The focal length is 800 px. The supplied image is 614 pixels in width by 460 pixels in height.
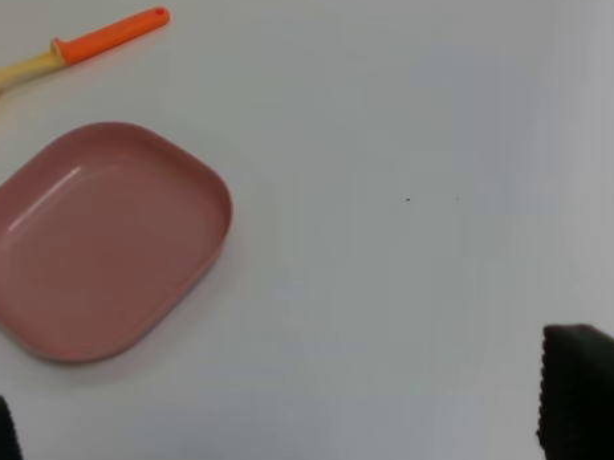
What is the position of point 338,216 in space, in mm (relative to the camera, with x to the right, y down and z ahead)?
(18, -8, 460)

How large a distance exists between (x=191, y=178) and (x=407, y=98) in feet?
0.485

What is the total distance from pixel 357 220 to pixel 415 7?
195 mm

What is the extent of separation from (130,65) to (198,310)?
0.216 meters

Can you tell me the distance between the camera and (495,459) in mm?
363

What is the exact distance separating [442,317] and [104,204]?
8.37 inches

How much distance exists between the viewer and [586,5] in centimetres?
55.3

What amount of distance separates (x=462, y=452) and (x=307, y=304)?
0.110 meters

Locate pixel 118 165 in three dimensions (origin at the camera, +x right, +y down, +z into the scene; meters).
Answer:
(-0.118, -0.041, 0.496)

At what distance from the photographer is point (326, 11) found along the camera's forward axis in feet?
1.895

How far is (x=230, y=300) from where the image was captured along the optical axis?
431 mm

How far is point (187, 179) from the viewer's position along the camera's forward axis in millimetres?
481

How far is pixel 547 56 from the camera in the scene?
0.525 m

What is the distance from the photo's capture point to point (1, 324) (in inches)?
16.57

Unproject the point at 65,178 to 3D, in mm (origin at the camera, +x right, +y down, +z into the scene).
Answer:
(-150, -32, 493)

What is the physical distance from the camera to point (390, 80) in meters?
0.526

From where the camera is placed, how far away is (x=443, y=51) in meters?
0.538

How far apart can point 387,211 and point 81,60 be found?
0.841ft
